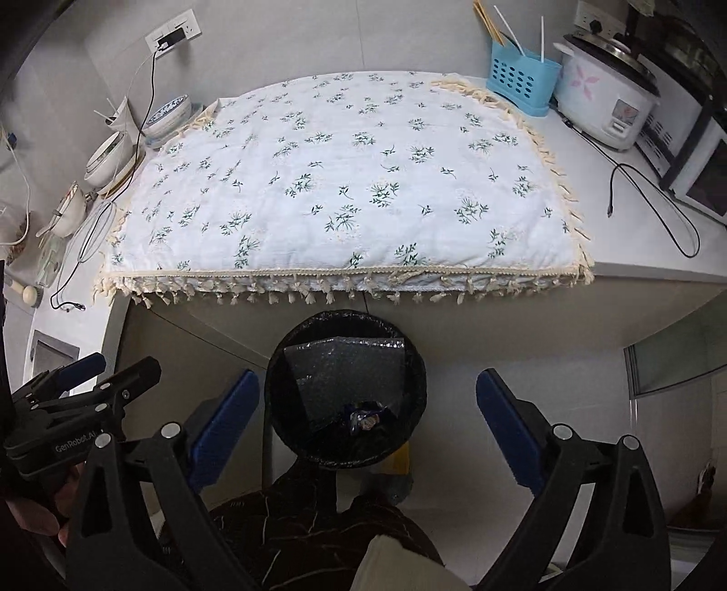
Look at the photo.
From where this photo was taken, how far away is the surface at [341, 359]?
0.507 meters.
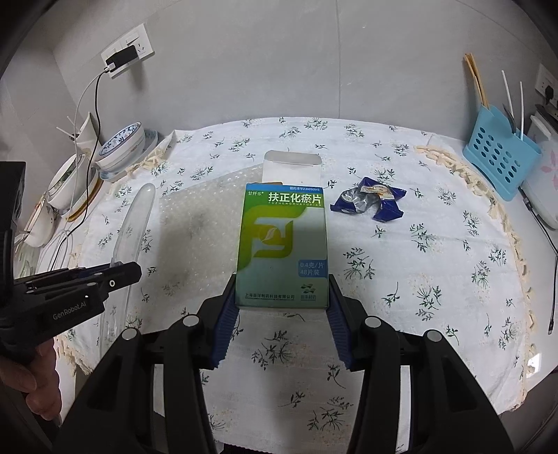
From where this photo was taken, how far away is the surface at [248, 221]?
0.119 meters.
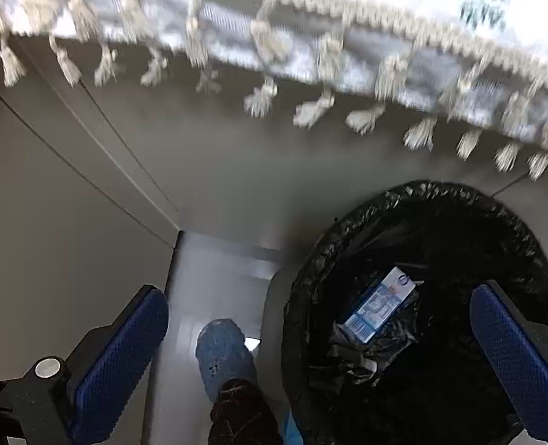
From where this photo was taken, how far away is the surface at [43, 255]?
0.343 meters.
